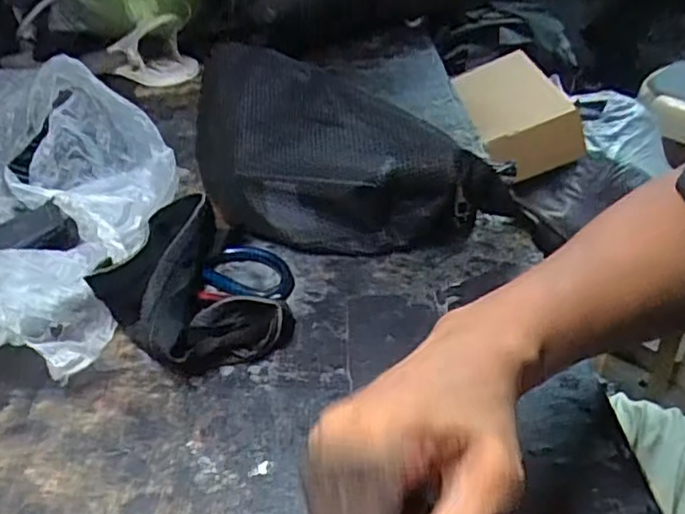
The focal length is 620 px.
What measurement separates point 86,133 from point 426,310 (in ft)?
1.21

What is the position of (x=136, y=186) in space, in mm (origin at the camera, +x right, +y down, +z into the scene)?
(-185, -63, 560)

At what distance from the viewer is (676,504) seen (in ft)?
1.26

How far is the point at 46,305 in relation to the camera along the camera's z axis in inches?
17.00

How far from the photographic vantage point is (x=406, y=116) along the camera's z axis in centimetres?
49.0

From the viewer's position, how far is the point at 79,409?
39.5 cm

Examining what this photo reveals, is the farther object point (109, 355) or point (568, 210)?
point (568, 210)

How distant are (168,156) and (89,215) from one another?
107mm

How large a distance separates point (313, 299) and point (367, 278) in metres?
0.05

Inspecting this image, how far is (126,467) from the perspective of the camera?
0.36 m

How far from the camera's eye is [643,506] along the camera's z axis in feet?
1.02

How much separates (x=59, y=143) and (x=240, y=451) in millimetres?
351

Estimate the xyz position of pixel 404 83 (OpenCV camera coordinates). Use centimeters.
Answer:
(7.3, -20.5, 73.7)

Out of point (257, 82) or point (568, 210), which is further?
point (568, 210)

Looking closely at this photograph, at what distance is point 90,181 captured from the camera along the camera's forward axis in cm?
56.2

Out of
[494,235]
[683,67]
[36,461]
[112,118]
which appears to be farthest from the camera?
[683,67]

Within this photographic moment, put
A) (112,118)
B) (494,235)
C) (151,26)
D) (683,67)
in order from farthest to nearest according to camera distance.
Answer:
(683,67), (151,26), (112,118), (494,235)

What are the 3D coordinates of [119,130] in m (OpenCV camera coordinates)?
(-0.210, -0.119, 0.588)

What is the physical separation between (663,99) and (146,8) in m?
0.88

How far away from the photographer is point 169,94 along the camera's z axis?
0.78m

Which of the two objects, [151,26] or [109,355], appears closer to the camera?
[109,355]

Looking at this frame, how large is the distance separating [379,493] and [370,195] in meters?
0.34

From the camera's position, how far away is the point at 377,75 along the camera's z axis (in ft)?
2.48
